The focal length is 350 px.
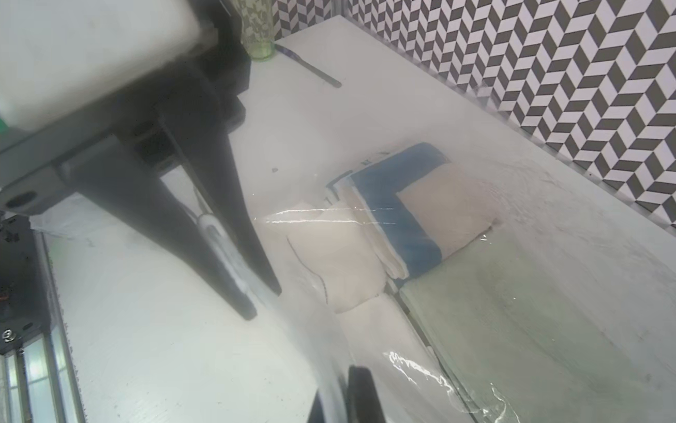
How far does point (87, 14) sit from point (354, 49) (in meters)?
0.773

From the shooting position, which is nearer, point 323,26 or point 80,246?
point 80,246

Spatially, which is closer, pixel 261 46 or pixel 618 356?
pixel 618 356

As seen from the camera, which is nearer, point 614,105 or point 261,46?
point 614,105

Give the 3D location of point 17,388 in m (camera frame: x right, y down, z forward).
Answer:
(-0.344, 0.175, 0.359)

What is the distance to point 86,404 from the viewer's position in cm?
35.4

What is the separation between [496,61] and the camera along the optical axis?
0.573m

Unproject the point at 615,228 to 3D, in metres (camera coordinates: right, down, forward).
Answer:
(0.381, 0.018, 0.521)

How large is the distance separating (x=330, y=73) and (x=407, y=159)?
0.265 meters

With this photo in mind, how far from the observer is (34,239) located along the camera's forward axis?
17.47 inches

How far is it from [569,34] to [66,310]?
719 millimetres

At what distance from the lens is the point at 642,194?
0.508m

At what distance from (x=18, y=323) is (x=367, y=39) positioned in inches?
30.11

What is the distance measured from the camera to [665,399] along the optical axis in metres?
0.398

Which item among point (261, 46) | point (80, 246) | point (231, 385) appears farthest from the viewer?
point (261, 46)

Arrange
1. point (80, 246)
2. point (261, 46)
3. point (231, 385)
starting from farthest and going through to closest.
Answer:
point (261, 46) > point (80, 246) > point (231, 385)

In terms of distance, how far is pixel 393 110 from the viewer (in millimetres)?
640

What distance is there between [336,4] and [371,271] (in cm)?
65.3

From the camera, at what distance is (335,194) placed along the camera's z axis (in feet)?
1.665

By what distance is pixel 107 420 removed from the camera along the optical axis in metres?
0.349

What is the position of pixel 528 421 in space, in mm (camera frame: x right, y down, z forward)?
(182, 187, 371)

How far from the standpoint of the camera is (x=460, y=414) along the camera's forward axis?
36.4 centimetres

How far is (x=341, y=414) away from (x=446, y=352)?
0.352 metres
